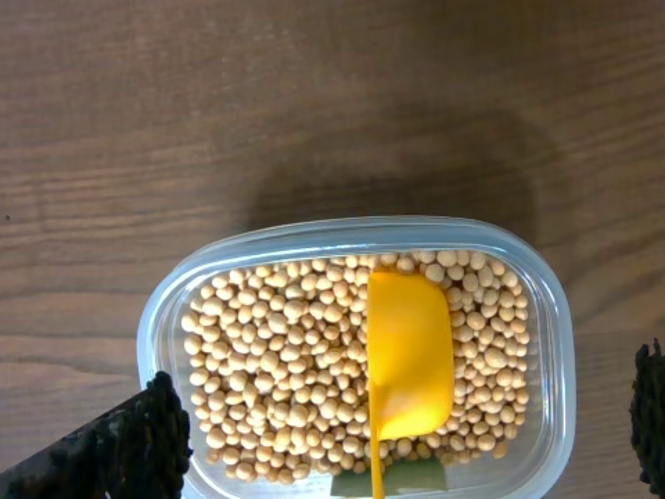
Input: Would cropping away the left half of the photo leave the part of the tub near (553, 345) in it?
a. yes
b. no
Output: a
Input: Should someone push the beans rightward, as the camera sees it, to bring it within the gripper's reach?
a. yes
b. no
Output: a
